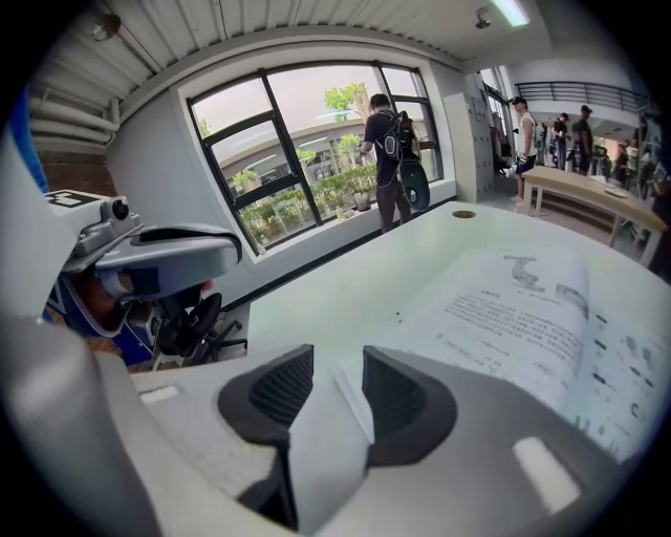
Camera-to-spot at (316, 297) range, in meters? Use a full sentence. The scene depth at the spot at (316, 297) is 0.22 meters.
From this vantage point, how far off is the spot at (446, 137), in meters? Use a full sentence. Looking through the camera, the spot at (446, 137) is about 1.97 meters away.
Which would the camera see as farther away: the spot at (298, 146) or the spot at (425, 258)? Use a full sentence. Between the spot at (298, 146) and the spot at (425, 258), the object deeper in the scene is the spot at (298, 146).
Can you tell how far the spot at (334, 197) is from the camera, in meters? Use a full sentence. The estimated depth of the spot at (334, 197) from the camera is 2.11 meters.
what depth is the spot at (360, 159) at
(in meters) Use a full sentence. The camera sees the spot at (360, 159) at a depth of 2.01 meters.
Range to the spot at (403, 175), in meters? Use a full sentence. The distance from the camera to the spot at (403, 175) is 1.19 meters.
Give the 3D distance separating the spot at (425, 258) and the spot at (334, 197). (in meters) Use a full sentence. A straight line from the spot at (425, 258) to the spot at (334, 197) would be 2.15 meters long.
